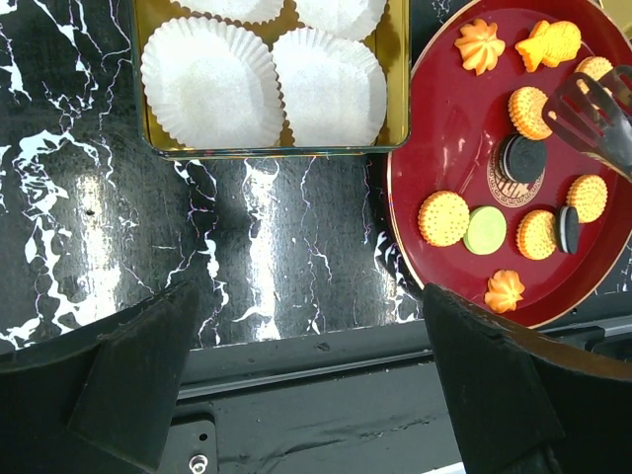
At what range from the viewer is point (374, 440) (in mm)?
358

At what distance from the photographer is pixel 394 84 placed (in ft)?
0.904

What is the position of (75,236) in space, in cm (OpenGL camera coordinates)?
(-16.1, 0.3, -25.4)

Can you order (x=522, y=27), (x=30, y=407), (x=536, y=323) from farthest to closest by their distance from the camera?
(x=536, y=323) > (x=522, y=27) > (x=30, y=407)

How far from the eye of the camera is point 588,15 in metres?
0.338

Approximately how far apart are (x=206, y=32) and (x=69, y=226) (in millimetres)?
155

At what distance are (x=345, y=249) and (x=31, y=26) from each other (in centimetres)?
25.5

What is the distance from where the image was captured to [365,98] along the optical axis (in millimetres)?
293

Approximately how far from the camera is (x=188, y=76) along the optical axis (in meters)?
0.253

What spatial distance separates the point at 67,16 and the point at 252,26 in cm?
11.2

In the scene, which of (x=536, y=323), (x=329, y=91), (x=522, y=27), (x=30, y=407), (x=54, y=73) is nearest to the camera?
(x=30, y=407)

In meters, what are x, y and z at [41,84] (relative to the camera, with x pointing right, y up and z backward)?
(-0.170, 0.096, -0.235)

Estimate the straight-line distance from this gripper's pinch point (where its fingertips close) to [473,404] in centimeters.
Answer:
6.8

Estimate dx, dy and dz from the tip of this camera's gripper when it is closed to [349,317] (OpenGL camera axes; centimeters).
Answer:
(2.9, -4.7, -18.3)

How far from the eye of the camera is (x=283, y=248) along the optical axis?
30.3 centimetres

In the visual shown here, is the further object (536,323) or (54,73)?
(536,323)

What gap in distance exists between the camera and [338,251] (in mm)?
319

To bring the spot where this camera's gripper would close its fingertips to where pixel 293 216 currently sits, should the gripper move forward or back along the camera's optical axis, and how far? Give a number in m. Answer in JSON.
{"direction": "forward", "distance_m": 0.153}

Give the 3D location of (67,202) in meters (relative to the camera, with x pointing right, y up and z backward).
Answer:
(-0.163, 0.025, -0.249)

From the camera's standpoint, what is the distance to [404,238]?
33.0cm

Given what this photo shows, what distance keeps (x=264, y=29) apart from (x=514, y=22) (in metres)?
0.231

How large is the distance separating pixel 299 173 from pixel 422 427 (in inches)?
10.73

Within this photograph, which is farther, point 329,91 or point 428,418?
point 428,418

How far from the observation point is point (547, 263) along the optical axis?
0.395m

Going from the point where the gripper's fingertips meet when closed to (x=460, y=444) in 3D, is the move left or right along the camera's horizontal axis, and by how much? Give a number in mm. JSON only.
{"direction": "right", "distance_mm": 45}

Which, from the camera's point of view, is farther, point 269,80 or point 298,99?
point 298,99

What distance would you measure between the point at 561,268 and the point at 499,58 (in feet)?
0.733
